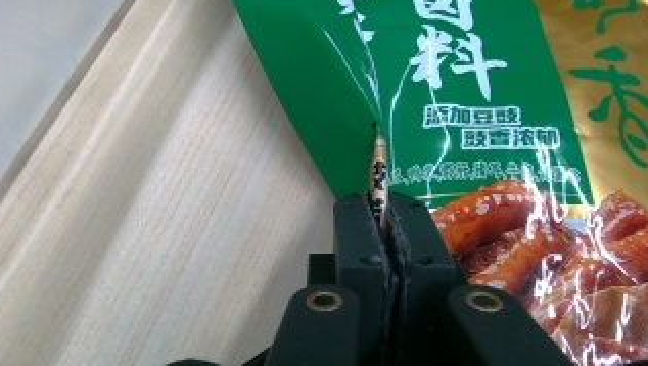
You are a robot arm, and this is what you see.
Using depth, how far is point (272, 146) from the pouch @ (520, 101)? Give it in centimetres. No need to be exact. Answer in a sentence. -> Point (272, 146) and the pouch @ (520, 101) sit about 7 centimeters from each other.
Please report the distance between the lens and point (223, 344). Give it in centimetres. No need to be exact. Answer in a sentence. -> In this image, the depth of point (223, 344) is roughly 10 centimeters.
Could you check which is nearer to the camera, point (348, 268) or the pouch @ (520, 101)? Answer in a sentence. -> In this photo, of point (348, 268) and the pouch @ (520, 101), the one closer to the camera is point (348, 268).
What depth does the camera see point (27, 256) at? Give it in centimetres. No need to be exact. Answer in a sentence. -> The range from the camera to point (27, 256) is 11 centimeters.
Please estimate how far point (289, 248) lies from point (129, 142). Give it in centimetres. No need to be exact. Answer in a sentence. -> The distance of point (289, 248) from point (129, 142) is about 5 centimeters.
